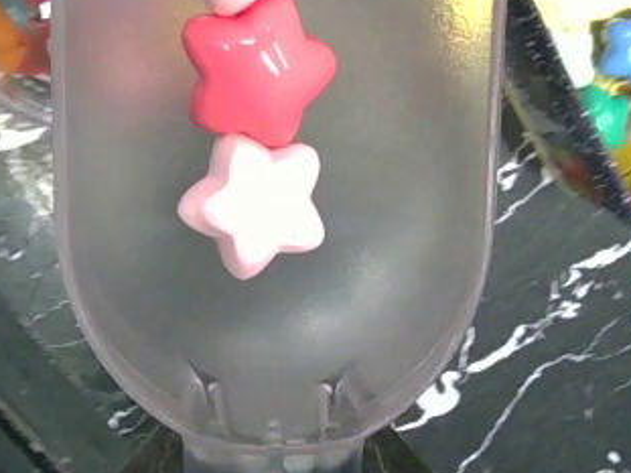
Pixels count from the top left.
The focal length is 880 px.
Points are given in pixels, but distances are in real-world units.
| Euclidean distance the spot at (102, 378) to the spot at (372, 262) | 20 cm |
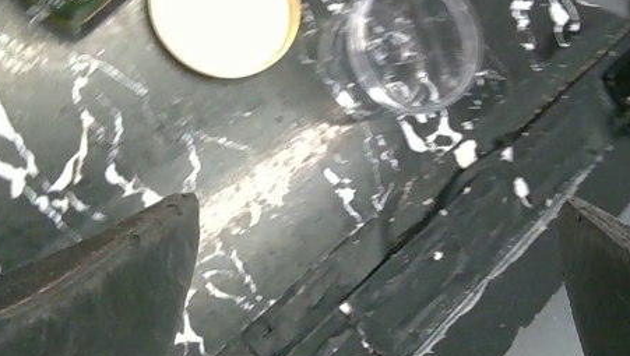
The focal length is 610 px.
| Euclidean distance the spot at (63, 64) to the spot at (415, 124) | 22 cm |
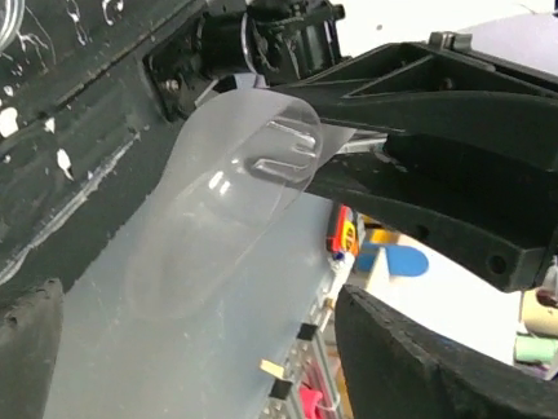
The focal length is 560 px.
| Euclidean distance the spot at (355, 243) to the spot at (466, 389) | 97 cm |
